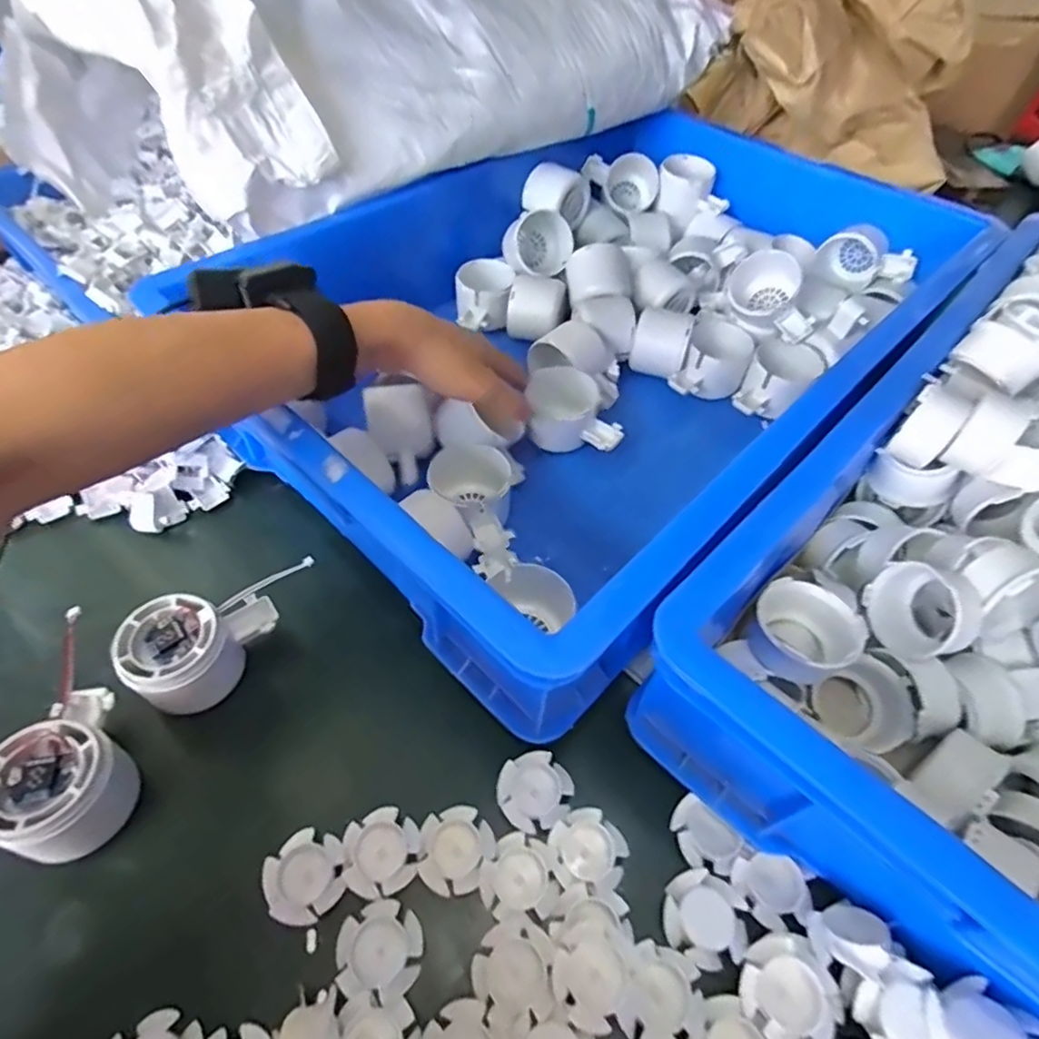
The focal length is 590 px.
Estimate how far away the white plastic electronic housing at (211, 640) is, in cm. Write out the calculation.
Opposite edges: (119, 680), (312, 558)
True size ≈ 14.1 cm
Size in the image = √((312 − 119)² + (680 − 558)²) = 228 px
Distance from the camera = focal length × true size / size in the image = 590 × 14.1 / 228 = 36.5 cm
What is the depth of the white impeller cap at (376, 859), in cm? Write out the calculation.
Opposite edges: (380, 807), (380, 897)
True size ≈ 4.8 cm
Size in the image = 897 − 807 = 90 px
Distance from the camera = focal length × true size / size in the image = 590 × 4.8 / 90 = 31.5 cm
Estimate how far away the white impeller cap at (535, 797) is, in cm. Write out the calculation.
Opposite edges: (534, 750), (534, 834)
True size ≈ 4.8 cm
Size in the image = 834 − 750 = 84 px
Distance from the camera = focal length × true size / size in the image = 590 × 4.8 / 84 = 33.7 cm
